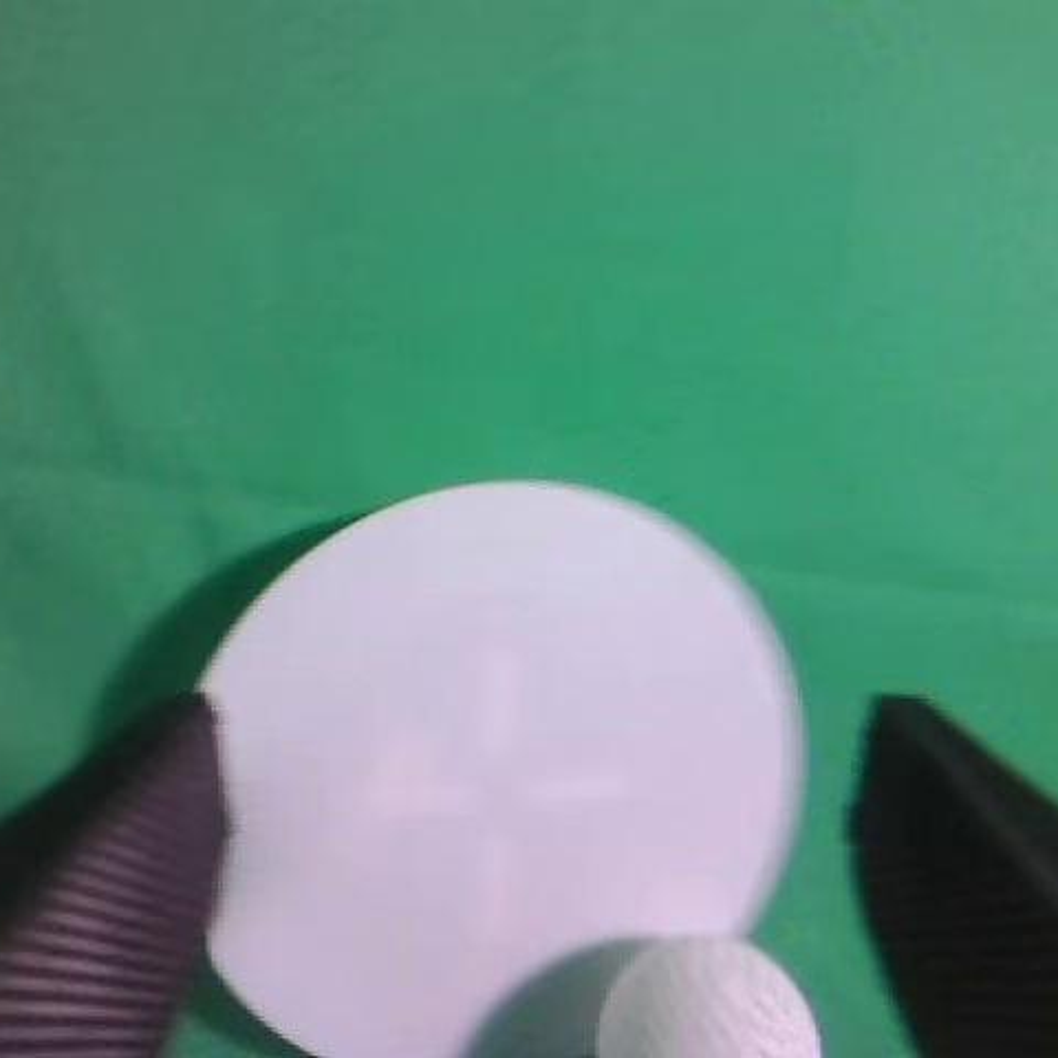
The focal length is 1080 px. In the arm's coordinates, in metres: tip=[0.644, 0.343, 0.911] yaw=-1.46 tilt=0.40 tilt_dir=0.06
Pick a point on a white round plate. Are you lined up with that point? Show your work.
White round plate: at (512, 732)
Spot straight below the gripper: (532, 666)
Gap right in the image ≈ -0.005 m
Gap up in the image ≈ -0.014 m
Image right, in the arm's axes = (cos(yaw), sin(yaw)) = (cos(-1.46), sin(-1.46)) = (0.111, -0.994)
Image up, in the arm's axes = (-sin(yaw), cos(yaw)) = (0.994, 0.111)
Move = gap right × image right + gap up × image up = -0.005 × (0.111, -0.994) + (-0.014) × (0.994, 0.111) = (-0.014, 0.003) m
Target = tip + move = (0.644, 0.343) + (-0.014, 0.003) = (0.630, 0.346) m
Length of the move = √((-0.014)² + 0.003²) = 0.014 m
Lined up (within 0.02 m)? 0.014 < 0.02, so yes
